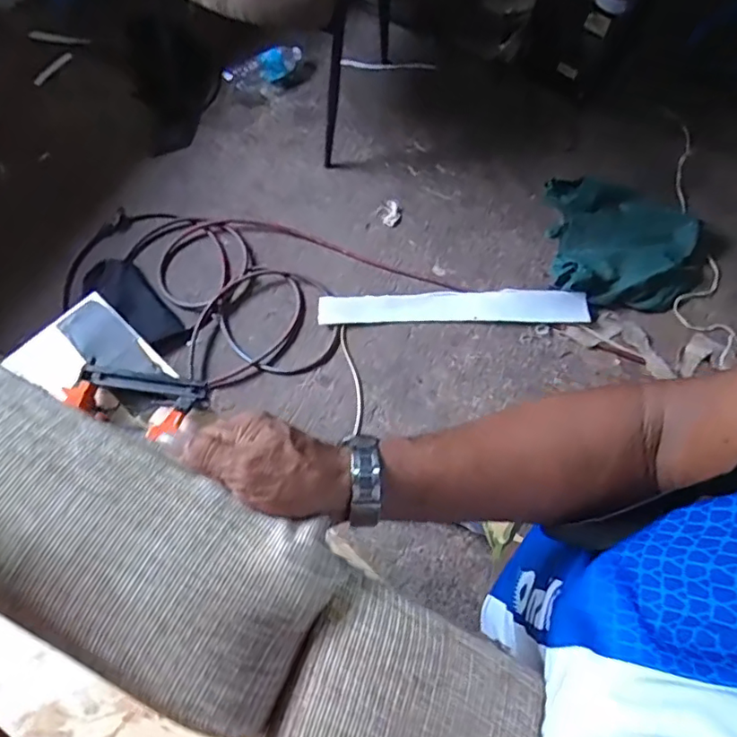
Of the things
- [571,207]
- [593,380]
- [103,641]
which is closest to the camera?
[103,641]

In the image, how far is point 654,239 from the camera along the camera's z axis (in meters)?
1.47

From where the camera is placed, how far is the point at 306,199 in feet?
5.07

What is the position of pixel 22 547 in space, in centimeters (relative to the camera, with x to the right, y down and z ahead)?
(-20.2, 10.4, 32.9)

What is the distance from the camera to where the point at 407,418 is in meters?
1.34

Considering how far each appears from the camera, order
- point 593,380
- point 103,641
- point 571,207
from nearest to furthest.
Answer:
point 103,641, point 593,380, point 571,207

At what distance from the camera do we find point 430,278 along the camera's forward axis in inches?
58.08

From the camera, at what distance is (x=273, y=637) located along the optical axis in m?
0.33

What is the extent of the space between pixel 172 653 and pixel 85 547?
0.08 meters

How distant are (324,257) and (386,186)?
0.957ft

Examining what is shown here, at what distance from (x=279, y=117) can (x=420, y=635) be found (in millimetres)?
1571

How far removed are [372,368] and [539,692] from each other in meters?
1.07

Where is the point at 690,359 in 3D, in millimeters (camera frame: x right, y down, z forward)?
(804, -23, 1407)

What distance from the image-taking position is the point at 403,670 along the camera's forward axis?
0.34 m

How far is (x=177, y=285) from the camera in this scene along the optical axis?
1446 millimetres

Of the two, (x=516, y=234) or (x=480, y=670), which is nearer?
(x=480, y=670)

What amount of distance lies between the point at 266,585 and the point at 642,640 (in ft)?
0.68

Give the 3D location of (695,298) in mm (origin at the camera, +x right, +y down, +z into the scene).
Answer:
(843, -182, 1455)

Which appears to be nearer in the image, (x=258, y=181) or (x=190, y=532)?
(x=190, y=532)

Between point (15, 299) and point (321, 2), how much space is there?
1057mm

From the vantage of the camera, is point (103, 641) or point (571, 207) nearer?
point (103, 641)

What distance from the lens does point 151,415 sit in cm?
85.5

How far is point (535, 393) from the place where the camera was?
1407 millimetres
